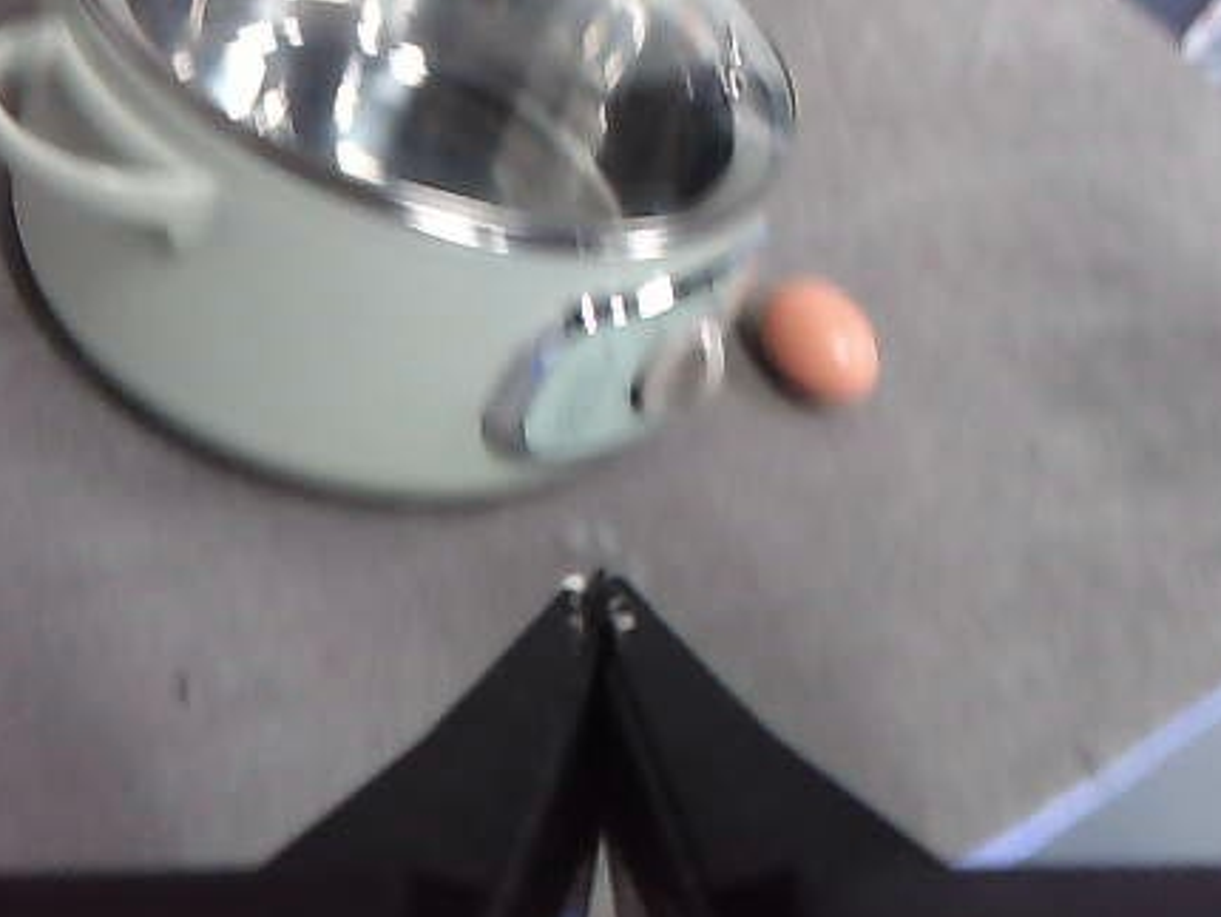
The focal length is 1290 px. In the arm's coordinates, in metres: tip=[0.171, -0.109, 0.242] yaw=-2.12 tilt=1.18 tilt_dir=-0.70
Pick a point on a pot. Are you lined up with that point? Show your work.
Pot: at (279, 290)
Where the gripper would land if lowered straight down: below the picture
Error right in the picture ~ -0.041 m
Error up in the picture ~ 0.187 m
Picture right, in the arm's axes = (cos(yaw), sin(yaw)) = (cos(-2.12), sin(-2.12)) = (-0.522, -0.853)
Picture up, in the arm's axes = (-sin(yaw), cos(yaw)) = (0.853, -0.522)
Move = error right * picture right + error up * picture up = -0.041 * (-0.522, -0.853) + 0.187 * (0.853, -0.522) = (0.181, -0.063) m
Goal = tip + move = (0.171, -0.109) + (0.181, -0.063) = (0.352, -0.172) m
Length of the move = sqrt(0.181**2 + (-0.063)**2) = 0.192 m
Lined up (within 0.02 m)? 0.192 >= 0.02, so no
